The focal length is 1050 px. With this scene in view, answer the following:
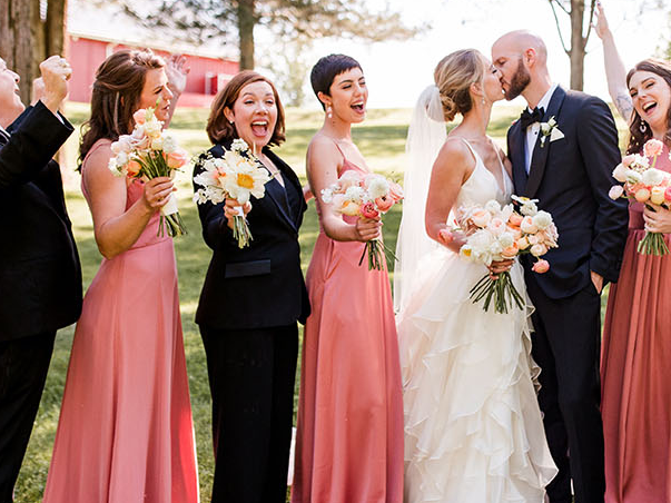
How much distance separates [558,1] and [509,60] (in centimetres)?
2773

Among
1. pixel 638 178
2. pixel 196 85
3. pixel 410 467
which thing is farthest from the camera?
pixel 196 85

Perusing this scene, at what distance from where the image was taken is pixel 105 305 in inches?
213

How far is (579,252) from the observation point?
5418 millimetres

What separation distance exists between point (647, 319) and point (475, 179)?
1253 mm

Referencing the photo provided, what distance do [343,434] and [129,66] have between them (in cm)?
221

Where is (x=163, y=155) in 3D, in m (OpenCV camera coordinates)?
(-0.78, -0.44, 4.98)

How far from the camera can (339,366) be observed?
579cm

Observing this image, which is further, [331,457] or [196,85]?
[196,85]

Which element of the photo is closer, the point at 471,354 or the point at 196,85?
the point at 471,354

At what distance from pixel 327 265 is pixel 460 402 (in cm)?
104

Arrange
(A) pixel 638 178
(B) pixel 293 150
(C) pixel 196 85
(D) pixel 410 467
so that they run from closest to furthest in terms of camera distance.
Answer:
1. (A) pixel 638 178
2. (D) pixel 410 467
3. (B) pixel 293 150
4. (C) pixel 196 85

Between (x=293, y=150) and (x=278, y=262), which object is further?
(x=293, y=150)

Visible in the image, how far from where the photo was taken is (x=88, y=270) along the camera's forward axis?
15117mm

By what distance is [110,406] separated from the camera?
17.7ft

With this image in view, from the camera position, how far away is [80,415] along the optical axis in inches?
216

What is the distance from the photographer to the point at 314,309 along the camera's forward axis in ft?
19.5

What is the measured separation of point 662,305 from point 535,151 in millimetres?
1117

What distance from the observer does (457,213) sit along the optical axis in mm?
5450

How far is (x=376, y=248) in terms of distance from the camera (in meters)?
5.73

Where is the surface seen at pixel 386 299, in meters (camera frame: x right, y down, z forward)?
(0.29, 0.27, 5.90)

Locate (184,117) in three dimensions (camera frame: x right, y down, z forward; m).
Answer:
(-4.57, -4.13, 33.25)

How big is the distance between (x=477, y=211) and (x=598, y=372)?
113 centimetres
